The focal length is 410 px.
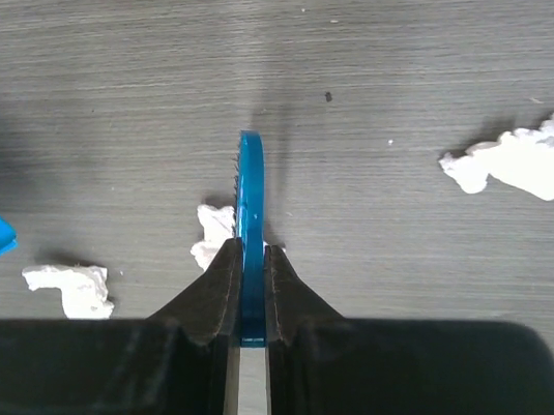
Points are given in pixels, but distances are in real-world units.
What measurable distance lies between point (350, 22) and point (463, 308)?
235 millimetres

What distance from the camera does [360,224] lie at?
313mm

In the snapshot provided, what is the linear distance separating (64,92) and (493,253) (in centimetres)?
34.8

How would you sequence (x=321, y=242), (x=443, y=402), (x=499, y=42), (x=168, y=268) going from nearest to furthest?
(x=443, y=402) → (x=499, y=42) → (x=321, y=242) → (x=168, y=268)

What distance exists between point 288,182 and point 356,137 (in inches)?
2.36

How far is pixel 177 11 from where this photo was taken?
0.273 meters

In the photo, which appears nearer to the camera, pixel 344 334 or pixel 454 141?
pixel 344 334

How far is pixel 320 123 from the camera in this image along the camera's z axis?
0.290 m

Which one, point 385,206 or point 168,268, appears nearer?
point 385,206

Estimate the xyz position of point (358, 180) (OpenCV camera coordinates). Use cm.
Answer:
(6.0, -2.0, 30.1)

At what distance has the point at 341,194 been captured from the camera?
0.306m

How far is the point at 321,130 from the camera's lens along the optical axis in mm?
292

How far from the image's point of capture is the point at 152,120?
0.990 feet

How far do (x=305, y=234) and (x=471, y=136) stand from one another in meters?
0.137

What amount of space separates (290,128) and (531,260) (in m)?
0.206

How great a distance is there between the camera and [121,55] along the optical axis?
287mm

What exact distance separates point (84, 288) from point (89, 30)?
212 millimetres

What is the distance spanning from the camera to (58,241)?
0.349m

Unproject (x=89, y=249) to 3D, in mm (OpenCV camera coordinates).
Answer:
(-164, 37, 348)

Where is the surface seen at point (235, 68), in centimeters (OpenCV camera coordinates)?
(-2.9, -9.8, 28.3)

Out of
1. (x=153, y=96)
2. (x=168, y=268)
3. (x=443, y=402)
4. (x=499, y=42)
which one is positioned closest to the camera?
(x=443, y=402)

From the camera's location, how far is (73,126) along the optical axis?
31.0cm

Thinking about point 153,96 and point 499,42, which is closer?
point 499,42
